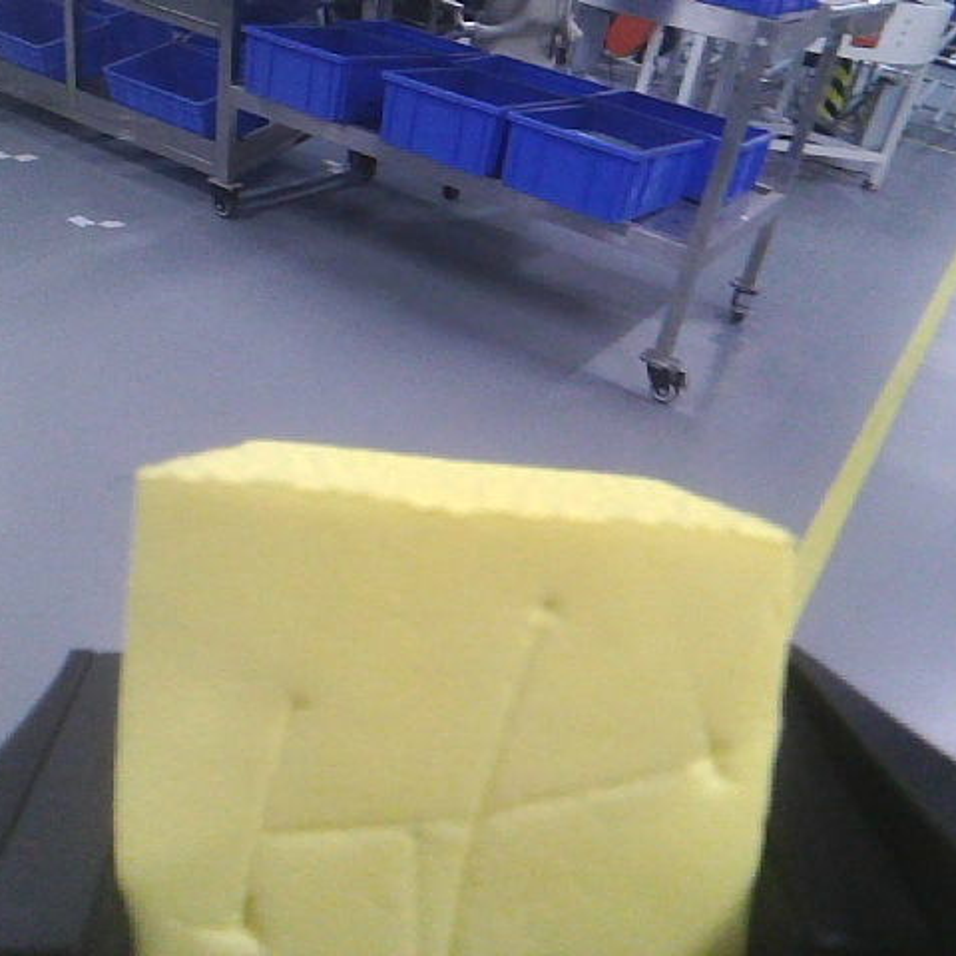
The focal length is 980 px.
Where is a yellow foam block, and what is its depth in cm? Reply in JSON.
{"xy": [453, 678], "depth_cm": 8.1}
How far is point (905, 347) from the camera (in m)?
2.75
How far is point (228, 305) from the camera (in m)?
2.46
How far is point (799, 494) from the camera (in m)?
2.02
